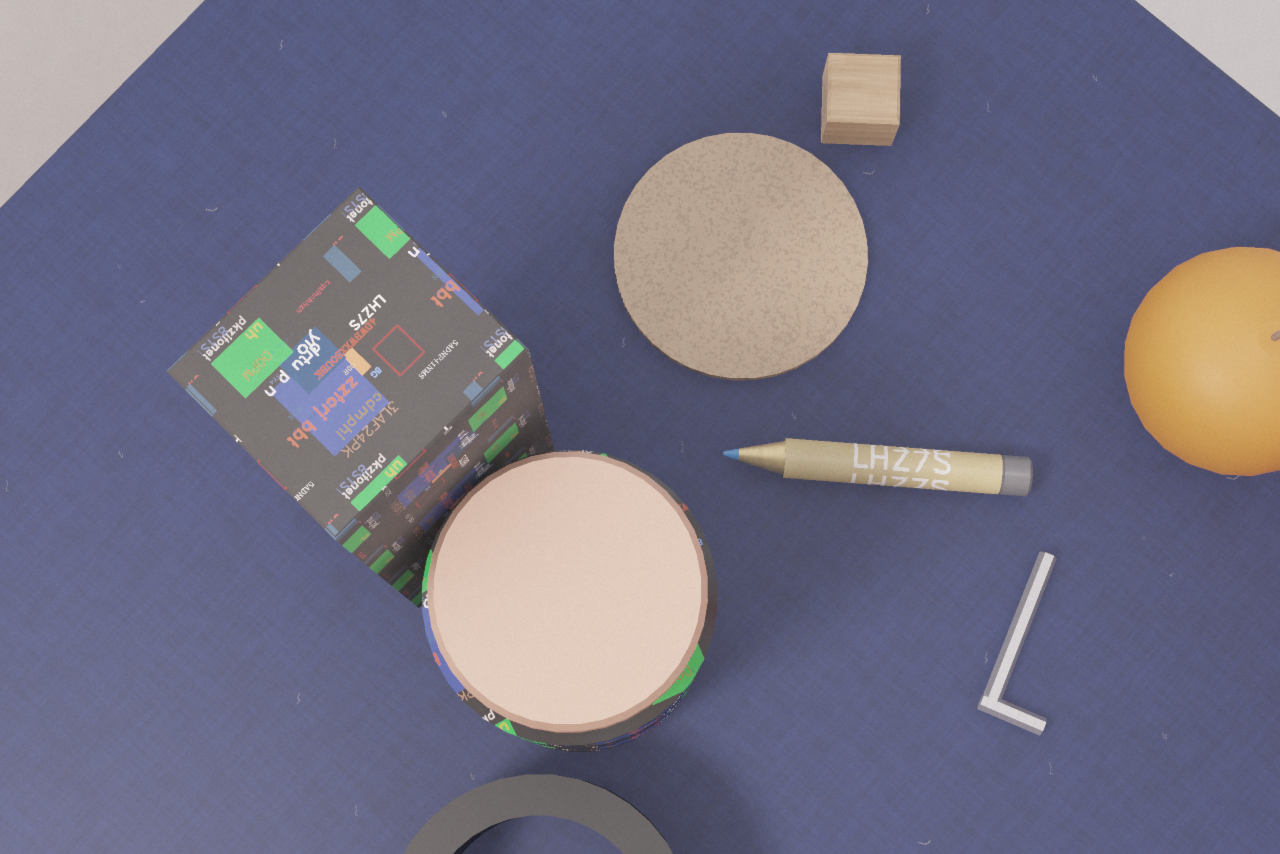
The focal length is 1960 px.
Find the depth of the cube at pixel [860, 99]. Measure in m.
approximately 0.716 metres

From the camera's point of view, how much farther is the marker at pixel [892, 466] than the box at pixel [369, 387], in m?
approximately 0.183 metres

closer one? the hex key at pixel [1013, 649] / pixel [707, 645]
pixel [707, 645]

dist the cube at pixel [860, 99] to pixel [1161, 530], in m?
approximately 0.191 metres

What's the z-distance of pixel [1182, 445] from the camera, in m?
approximately 0.676 metres

